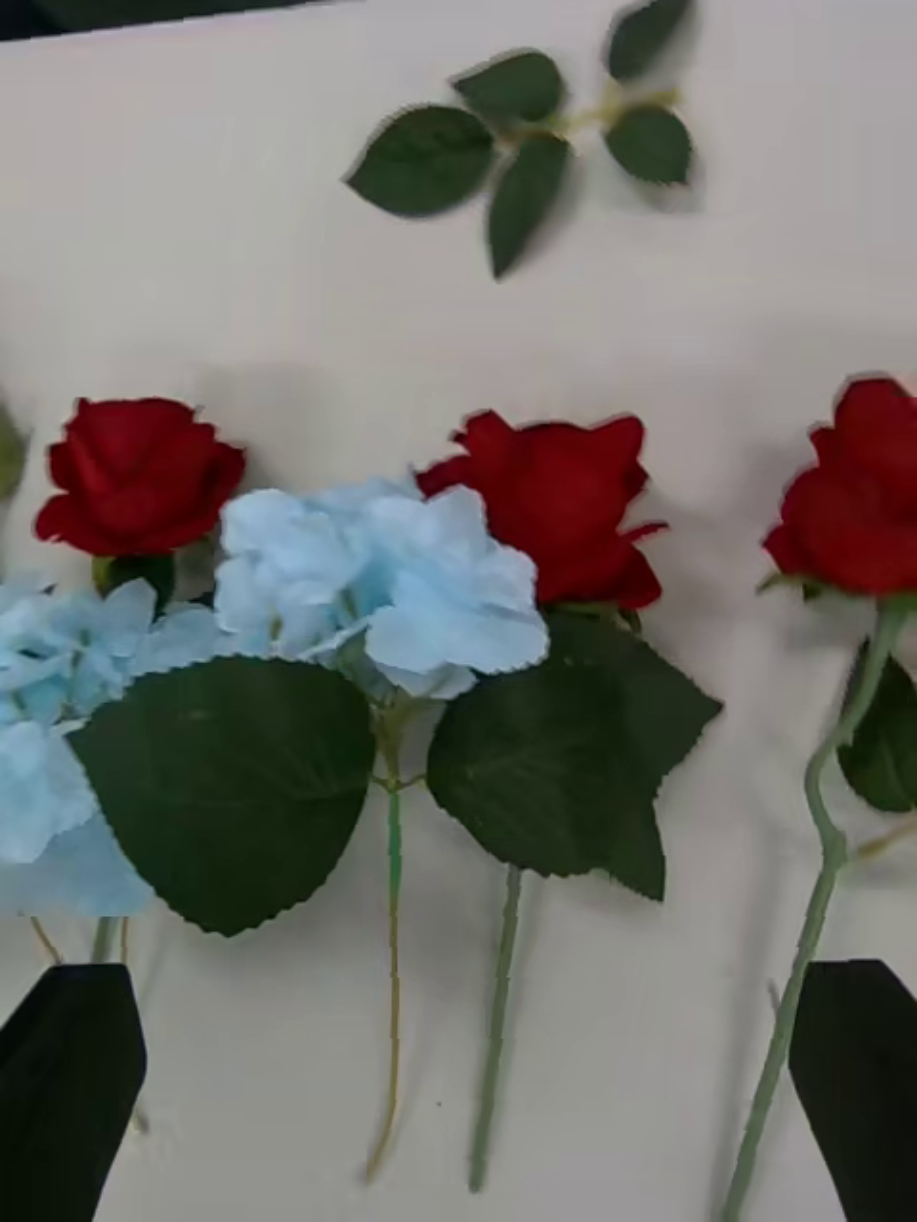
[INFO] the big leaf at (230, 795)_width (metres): 0.081
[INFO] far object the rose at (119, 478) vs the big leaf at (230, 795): rose
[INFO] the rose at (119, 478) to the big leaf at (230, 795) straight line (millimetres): 163
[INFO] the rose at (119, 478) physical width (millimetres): 79
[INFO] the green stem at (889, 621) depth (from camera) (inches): 9.2
